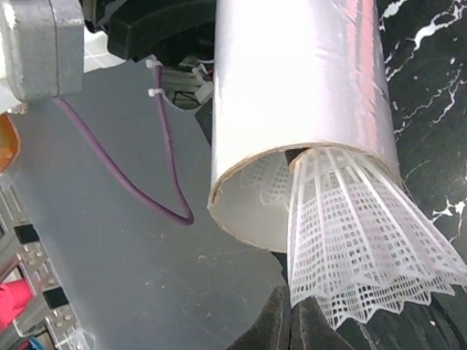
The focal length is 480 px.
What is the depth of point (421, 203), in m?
0.39
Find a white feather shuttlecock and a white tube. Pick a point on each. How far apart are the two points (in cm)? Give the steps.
White feather shuttlecock: pixel (373, 260), depth ≈ 13.4 cm
White tube: pixel (301, 86), depth ≈ 15.0 cm
Offset across the image ≈ 5.7 cm
Depth offset = 15.0 - 13.4 = 1.6 cm
Total distance = √(offset across the image² + depth offset²) = √(5.7² + 1.6²) = 5.9 cm
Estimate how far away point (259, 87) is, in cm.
15.3
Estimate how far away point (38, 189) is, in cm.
70.0
